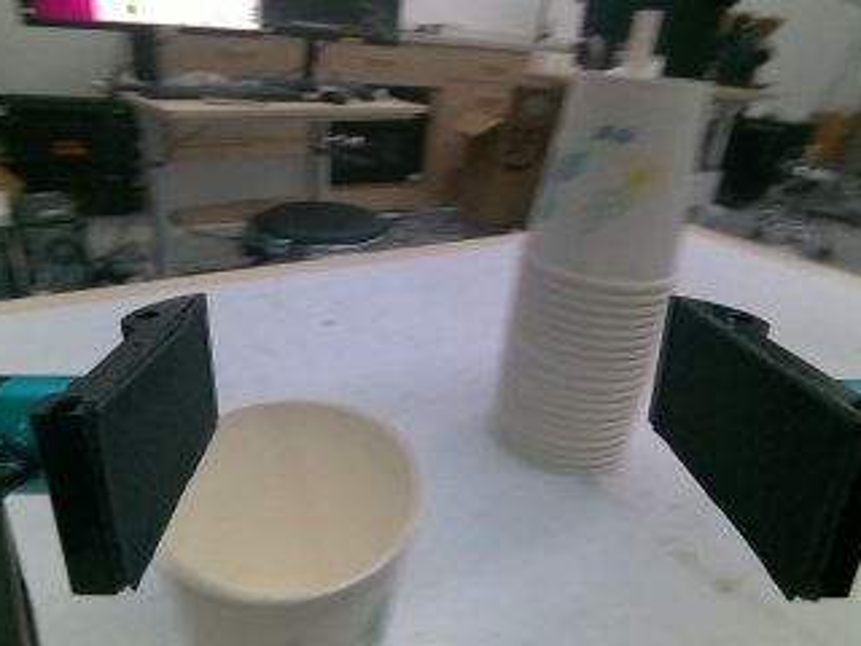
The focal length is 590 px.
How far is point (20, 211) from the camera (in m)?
1.546
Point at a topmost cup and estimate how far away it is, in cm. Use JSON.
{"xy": [614, 197], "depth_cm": 23.2}
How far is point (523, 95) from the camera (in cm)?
243.6
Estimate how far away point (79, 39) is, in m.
2.288
